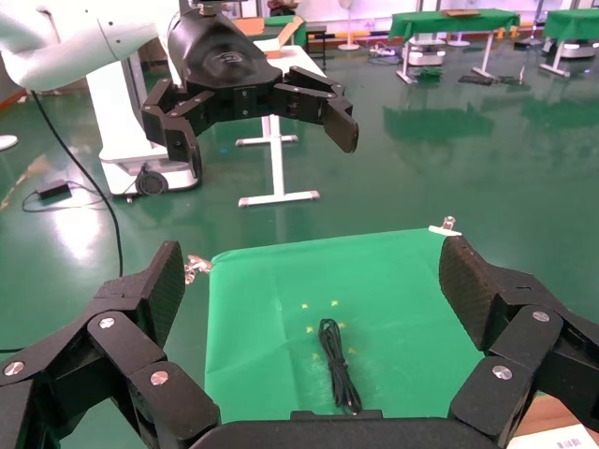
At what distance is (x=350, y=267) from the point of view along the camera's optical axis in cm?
89.8

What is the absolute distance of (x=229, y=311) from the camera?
780 mm

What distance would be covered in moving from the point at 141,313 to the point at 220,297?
72.5 cm

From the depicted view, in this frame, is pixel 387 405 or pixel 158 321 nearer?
pixel 158 321

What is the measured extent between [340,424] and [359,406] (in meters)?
0.613

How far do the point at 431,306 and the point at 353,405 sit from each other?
28.4 centimetres

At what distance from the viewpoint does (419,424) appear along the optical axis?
0.067 metres

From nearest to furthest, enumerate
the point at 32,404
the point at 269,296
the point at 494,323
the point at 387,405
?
the point at 32,404, the point at 494,323, the point at 387,405, the point at 269,296

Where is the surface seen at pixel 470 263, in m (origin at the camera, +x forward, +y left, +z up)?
(0.130, -0.054, -0.012)

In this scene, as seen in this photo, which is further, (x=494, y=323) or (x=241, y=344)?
(x=241, y=344)

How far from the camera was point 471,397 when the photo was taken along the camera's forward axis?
75 millimetres

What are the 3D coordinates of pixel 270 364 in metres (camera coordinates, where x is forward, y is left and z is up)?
(0.682, 0.050, -0.235)

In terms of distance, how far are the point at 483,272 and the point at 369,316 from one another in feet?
2.226

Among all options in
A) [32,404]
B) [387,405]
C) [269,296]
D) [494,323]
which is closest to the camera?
[32,404]

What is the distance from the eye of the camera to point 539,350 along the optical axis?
0.289ft

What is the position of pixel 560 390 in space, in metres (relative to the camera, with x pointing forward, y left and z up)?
(0.098, -0.062, -0.040)

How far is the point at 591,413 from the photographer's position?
96 mm

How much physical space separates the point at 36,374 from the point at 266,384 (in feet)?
2.005

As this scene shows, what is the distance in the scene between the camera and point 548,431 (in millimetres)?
580

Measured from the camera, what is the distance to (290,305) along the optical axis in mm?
798

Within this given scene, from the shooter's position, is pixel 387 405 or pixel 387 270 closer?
pixel 387 405

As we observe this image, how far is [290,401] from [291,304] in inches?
8.29

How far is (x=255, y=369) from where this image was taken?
26.46 inches
